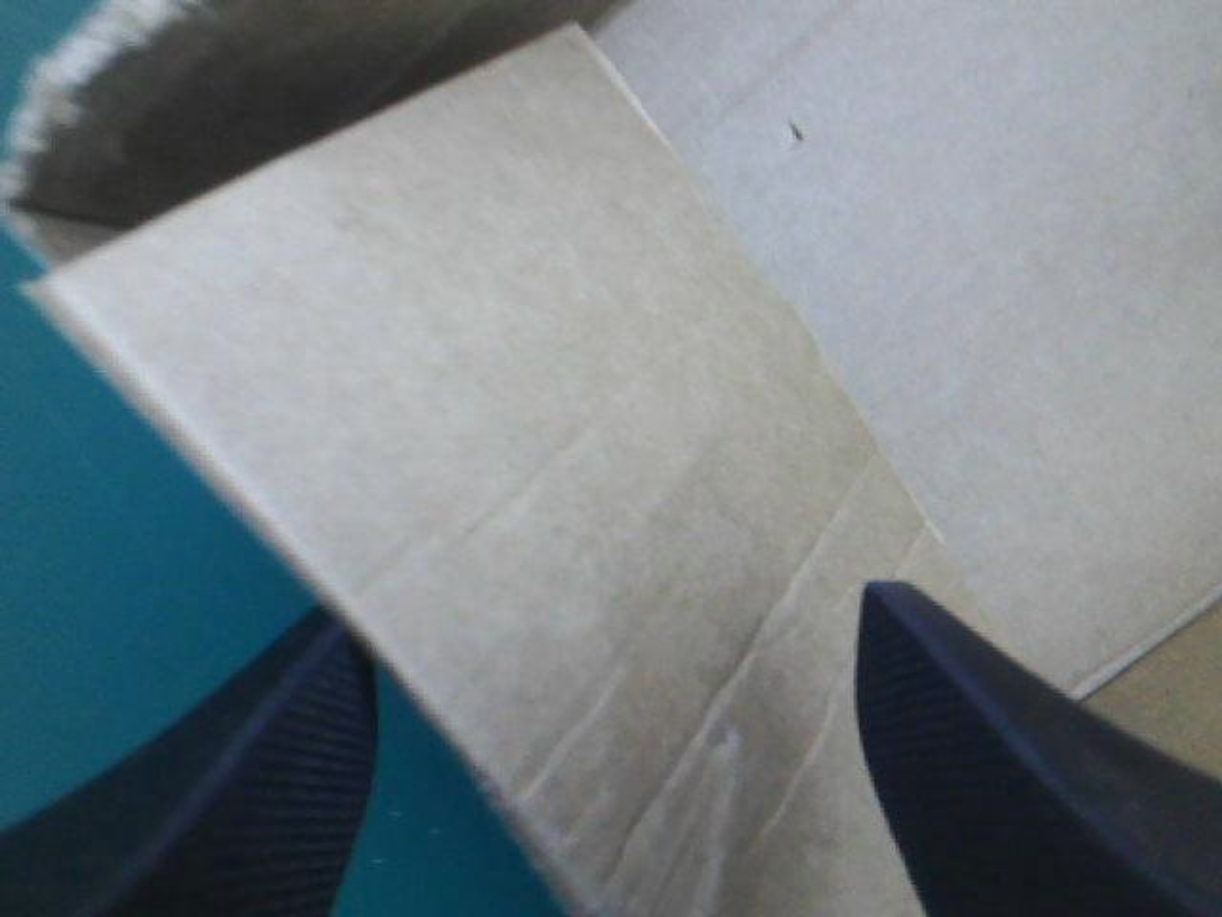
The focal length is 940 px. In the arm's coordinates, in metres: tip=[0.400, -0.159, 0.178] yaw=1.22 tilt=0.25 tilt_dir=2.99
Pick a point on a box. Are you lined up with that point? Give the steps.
Box: at (537, 440)
Spot straight below the gripper: (616, 649)
Gap right in the picture ~ -0.010 m
Gap up in the picture ~ 0.027 m
Picture right, in the arm's axes = (cos(yaw), sin(yaw)) = (cos(1.22), sin(1.22)) = (0.344, 0.939)
Picture up, in the arm's axes = (-sin(yaw), cos(yaw)) = (-0.939, 0.344)
Move = gap right * picture right + gap up * picture up = -0.010 * (0.344, 0.939) + 0.027 * (-0.939, 0.344) = (-0.029, 0.000) m
Target = tip + move = (0.400, -0.159) + (-0.029, 0.000) = (0.371, -0.159) m
Distance to move = sqrt((-0.029)**2 + 0.000**2) = 0.029 m
Lined up (within 0.02 m)? 0.029 >= 0.02, so no
